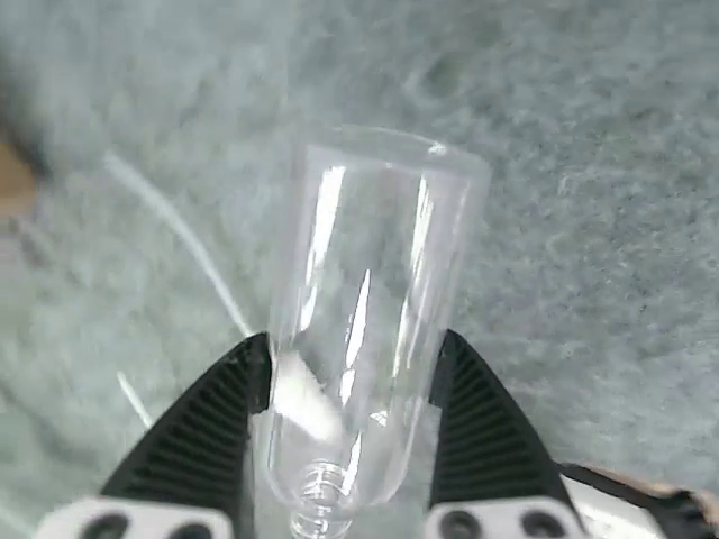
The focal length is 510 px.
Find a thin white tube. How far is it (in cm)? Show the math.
Pixel: (189, 235)
Opposite edges: (110, 151), (240, 309)
Size in pixels = √((240 - 110)² + (309 - 151)²) = 205 px
Physical size ≈ 8.4 cm
Depth = focal length · physical size / size in pixels = 510 · 8.4 / 205 = 20.9 cm
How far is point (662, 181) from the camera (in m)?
0.199
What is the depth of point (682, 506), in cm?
23.8
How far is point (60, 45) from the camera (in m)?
0.199
